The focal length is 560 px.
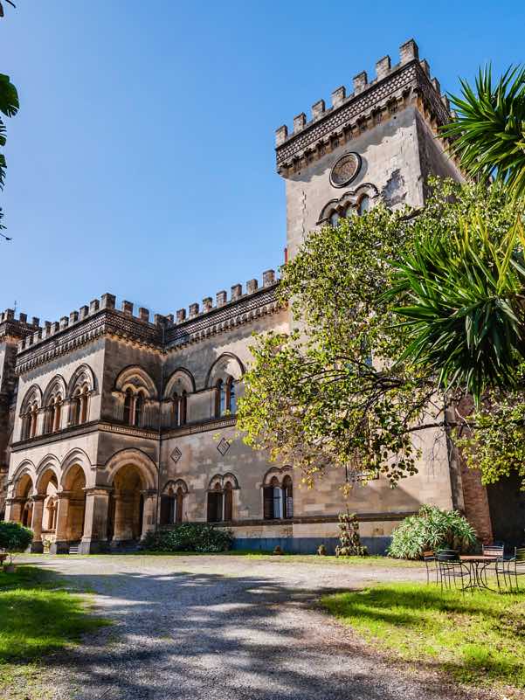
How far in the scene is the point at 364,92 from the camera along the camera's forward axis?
2166 cm

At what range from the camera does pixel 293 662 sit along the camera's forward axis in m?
6.21

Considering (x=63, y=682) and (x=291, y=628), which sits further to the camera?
(x=291, y=628)

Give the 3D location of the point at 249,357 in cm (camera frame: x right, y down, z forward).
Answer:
(-56, 34, 2394)

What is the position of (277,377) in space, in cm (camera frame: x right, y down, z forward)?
(30, 56, 1109)

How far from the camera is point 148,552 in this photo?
73.4ft

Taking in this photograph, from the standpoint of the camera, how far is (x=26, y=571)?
1392 cm

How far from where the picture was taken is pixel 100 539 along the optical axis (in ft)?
76.1

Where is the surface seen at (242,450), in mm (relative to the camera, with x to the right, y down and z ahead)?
(-842, 4212, 23297)

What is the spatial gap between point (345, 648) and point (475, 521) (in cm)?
1147

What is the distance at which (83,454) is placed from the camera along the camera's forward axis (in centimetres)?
2455

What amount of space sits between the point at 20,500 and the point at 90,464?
7298mm

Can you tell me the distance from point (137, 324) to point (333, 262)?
56.2 feet

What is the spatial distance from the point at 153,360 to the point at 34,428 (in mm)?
7631

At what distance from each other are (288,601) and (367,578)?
2.90 metres

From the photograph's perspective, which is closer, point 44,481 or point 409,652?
point 409,652

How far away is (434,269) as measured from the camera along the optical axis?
27.0ft

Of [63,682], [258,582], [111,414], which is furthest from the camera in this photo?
[111,414]

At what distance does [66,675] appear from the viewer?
223 inches

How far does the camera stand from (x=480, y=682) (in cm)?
573

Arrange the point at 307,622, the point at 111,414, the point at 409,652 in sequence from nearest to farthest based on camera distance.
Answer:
the point at 409,652
the point at 307,622
the point at 111,414

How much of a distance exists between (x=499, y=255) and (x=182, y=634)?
7143 mm
